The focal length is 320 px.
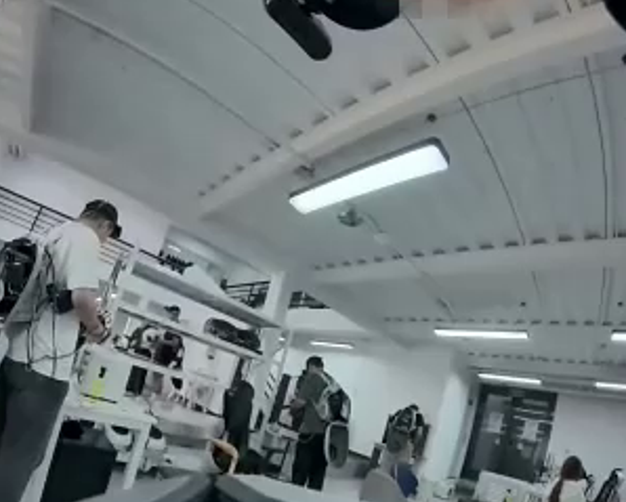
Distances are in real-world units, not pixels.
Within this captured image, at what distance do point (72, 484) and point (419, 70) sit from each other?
2929 mm

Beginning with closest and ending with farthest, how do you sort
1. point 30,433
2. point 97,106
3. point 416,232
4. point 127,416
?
point 30,433 → point 127,416 → point 97,106 → point 416,232

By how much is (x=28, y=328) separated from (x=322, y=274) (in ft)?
12.205

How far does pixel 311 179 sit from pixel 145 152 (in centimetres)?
154.6

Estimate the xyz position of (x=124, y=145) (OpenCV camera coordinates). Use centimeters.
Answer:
(-167.8, -107.8, 264.2)

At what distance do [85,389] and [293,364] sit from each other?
4.323m

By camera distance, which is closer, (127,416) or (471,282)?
(127,416)

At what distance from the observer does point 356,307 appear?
478.6 cm

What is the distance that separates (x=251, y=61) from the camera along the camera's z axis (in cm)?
184.8

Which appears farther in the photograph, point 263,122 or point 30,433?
point 263,122

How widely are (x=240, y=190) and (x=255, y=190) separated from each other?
14.1 centimetres

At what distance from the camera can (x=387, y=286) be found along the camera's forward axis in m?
4.361

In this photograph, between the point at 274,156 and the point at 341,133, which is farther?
the point at 274,156

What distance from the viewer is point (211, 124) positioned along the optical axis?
92.85 inches

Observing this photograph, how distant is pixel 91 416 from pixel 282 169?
7.054 ft

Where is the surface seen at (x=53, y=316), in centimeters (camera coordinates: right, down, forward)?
(-100.7, 21.9, 94.9)

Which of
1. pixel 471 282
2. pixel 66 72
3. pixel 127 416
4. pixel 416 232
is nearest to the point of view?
pixel 127 416

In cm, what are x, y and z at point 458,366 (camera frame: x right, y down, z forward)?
(249.5, 177.8, 509.3)

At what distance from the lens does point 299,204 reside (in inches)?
99.38

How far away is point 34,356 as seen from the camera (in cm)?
86.0

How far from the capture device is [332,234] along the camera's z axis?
358.3 cm

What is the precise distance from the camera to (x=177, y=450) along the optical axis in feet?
7.968

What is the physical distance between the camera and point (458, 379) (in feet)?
16.563
